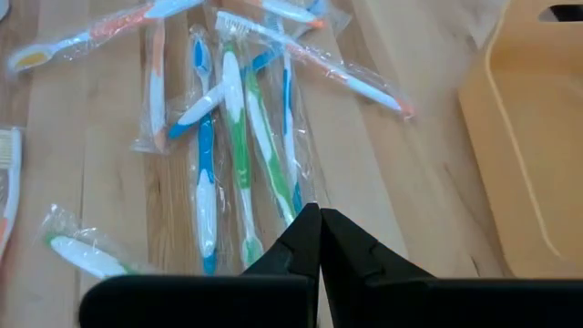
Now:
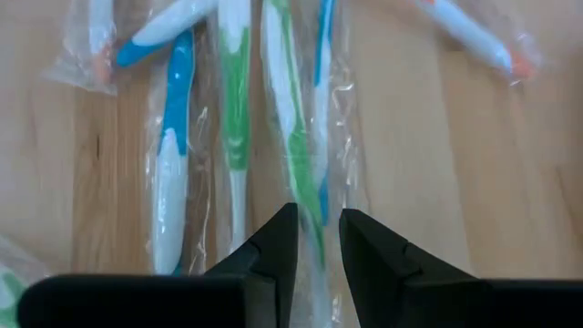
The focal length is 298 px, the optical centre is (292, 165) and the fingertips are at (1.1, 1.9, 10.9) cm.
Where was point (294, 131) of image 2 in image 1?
[272, 158]
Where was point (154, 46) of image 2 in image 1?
[190, 124]
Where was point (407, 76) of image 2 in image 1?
[341, 122]
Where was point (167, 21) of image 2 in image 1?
[196, 109]
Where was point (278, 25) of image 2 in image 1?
[256, 104]
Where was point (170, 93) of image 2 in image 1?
[201, 149]
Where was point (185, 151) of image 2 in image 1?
[213, 181]
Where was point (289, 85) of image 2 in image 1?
[265, 134]
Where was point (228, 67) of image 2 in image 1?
[234, 131]
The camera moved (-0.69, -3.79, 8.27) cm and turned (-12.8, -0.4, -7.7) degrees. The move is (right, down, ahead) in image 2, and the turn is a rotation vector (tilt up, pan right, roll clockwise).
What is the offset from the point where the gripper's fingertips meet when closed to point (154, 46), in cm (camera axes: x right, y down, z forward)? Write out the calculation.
In image 1: (190, 124)
Lens distortion: small
Without the rotation = (190, 124) rotated by (12.8, 0.4, 7.7) degrees = (197, 39)
Parallax in x = 197 − 154 = 43 px
Pixels from centre = 197 − 292 = -95 px
Depth = (focal length × move right − pixels from centre × move ahead) ÷ parallax = (298 × (-0.69) − (-95) × 8.27) ÷ 43 = (-205.62 − (-785.65)) ÷ 43 = 580.03 ÷ 43 = 13.5 cm
Right of the camera = (x − centre x) × depth ÷ focal length = (154 − 292) × 13.5 ÷ 298 = -6.3 cm
Down from the camera = (y − centre y) × depth ÷ focal length = (46 − 165) × 13.5 ÷ 298 = -5.4 cm
Offset = (right, down, depth) − fingertips = (-6.3, -5.4, 13.5) − (1.1, 1.9, 10.9) = (-7.4, -7.3, 2.6) cm
Would closing now pinch that exact spot? no
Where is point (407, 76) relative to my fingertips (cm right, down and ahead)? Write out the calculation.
In image 1: (341, 122)
Lens distortion: small
Without the rotation = (341, 122) rotated by (12.8, 0.4, 7.7) degrees = (356, 58)
Parallax in x = 356 − 407 = -51 px
Pixels from centre = 356 − 292 = 64 px
Depth = (focal length × move right − pixels from centre × move ahead) ÷ parallax = (298 × (-0.69) − 64 × 8.27) ÷ (-51) = (-205.62 − 529.28) ÷ (-51) = -734.9 ÷ (-51) = 14.4 cm
Right of the camera = (x − centre x) × depth ÷ focal length = (407 − 292) × 14.4 ÷ 298 = 5.6 cm
Down from the camera = (y − centre y) × depth ÷ focal length = (76 − 165) × 14.4 ÷ 298 = -4.3 cm
Offset = (right, down, depth) − fingertips = (5.6, -4.3, 14.4) − (1.1, 1.9, 10.9) = (4.5, -6.2, 3.5) cm
Would closing now pinch that exact spot? no
